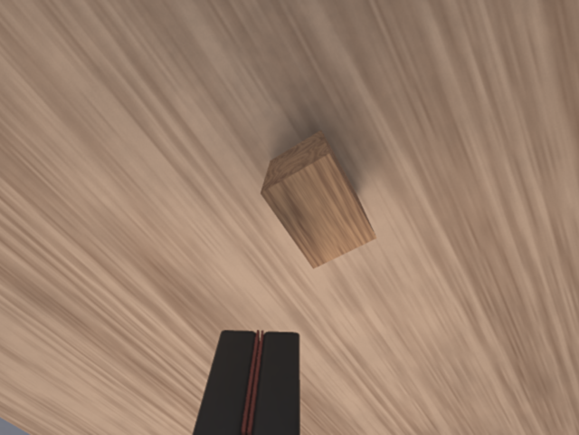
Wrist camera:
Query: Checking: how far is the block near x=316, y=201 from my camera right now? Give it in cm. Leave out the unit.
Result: 14.2
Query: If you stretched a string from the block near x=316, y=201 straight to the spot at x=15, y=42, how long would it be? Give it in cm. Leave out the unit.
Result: 18.1
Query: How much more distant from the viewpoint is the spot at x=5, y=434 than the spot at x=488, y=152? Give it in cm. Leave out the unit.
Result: 179.3
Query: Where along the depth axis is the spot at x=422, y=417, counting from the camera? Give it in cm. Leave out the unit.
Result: 30.3
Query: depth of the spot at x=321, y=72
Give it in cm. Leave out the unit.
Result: 16.7
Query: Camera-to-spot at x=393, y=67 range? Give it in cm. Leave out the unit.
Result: 16.5
